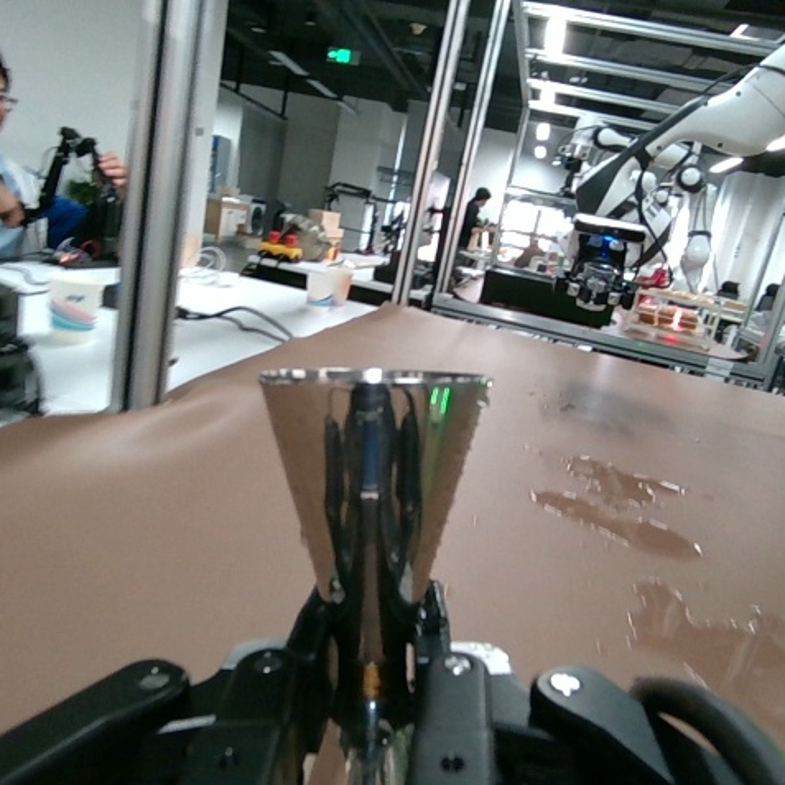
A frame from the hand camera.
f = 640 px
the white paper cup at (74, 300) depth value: 33.3 inches
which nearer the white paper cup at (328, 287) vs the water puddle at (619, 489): the water puddle
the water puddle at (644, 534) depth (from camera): 23.5 inches
